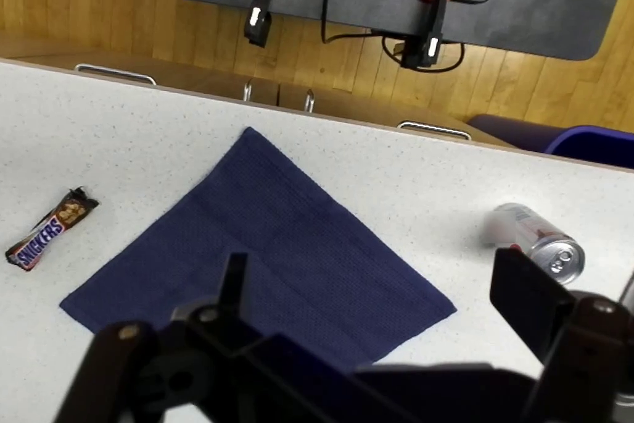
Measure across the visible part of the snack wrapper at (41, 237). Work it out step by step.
Actual span ≈ 11.5 cm
Opposite edges: (14, 264), (87, 194)
Span in pixels = √((87 − 14)² + (264 − 194)²) = 101 px
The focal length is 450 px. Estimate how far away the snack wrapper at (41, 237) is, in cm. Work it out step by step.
Distance = focal length × actual span / span in pixels = 450 × 11.5 / 101 = 51.2 cm
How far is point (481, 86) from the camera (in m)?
1.40
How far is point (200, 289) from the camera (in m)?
0.55
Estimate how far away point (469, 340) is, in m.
0.58
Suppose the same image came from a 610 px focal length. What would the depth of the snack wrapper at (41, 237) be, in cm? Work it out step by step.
Distance = focal length × actual span / span in pixels = 610 × 11.5 / 101 = 69.5 cm
